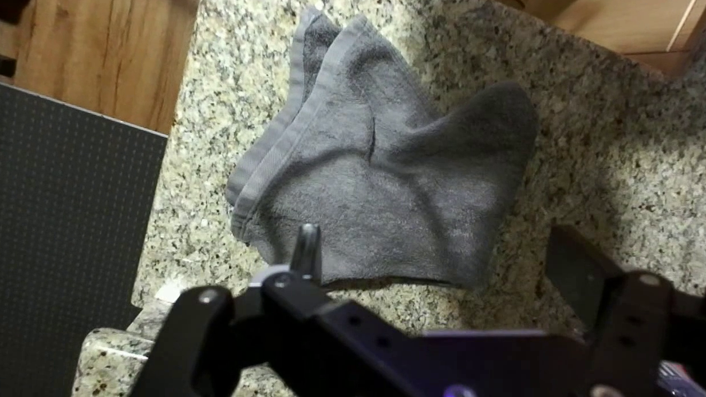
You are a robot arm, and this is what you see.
Camera distance of the rumpled grey cloth @ (367, 195)? Approximately 51.8 centimeters
Give me the direct distance from the spot at pixel (160, 195) to the speckled counter @ (642, 183). Approximately 60.1 centimeters
Work out which of the spot at pixel (570, 30) and the spot at pixel (312, 47) is closer to the camera. The spot at pixel (312, 47)
distance from camera to the speckled counter @ (642, 183)? Approximately 52.8 centimeters
